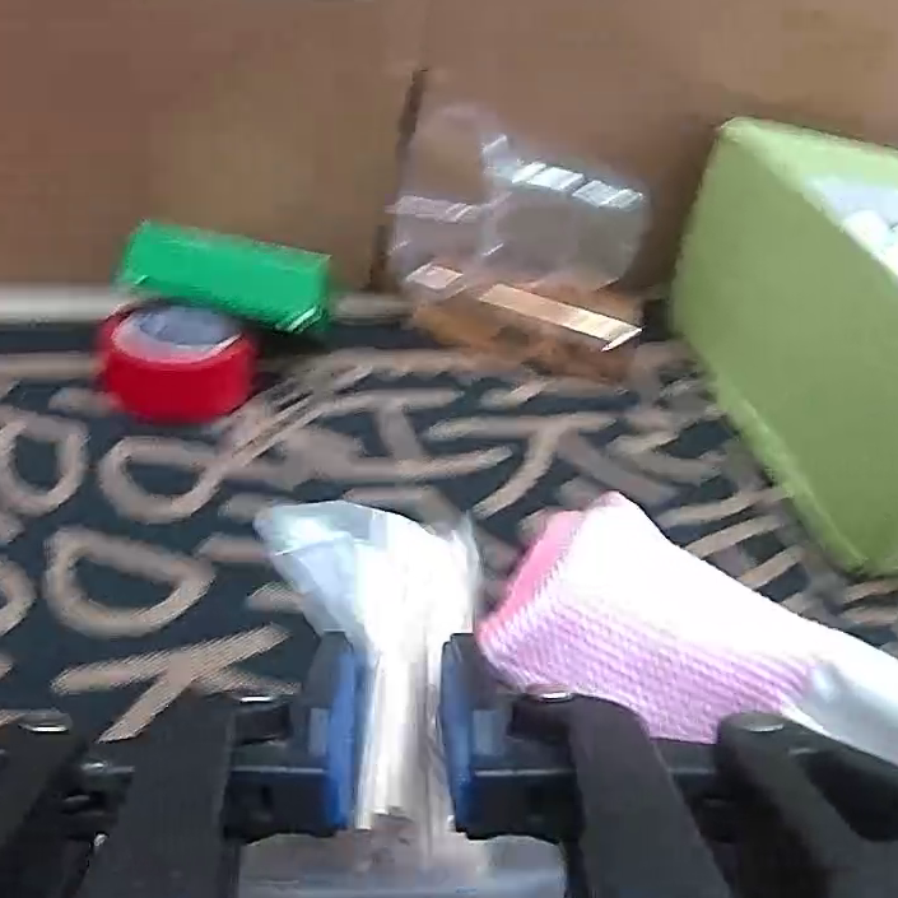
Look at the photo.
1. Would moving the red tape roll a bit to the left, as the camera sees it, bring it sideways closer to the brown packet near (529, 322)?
No
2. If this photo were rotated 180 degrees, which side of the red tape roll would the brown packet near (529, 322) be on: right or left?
Left
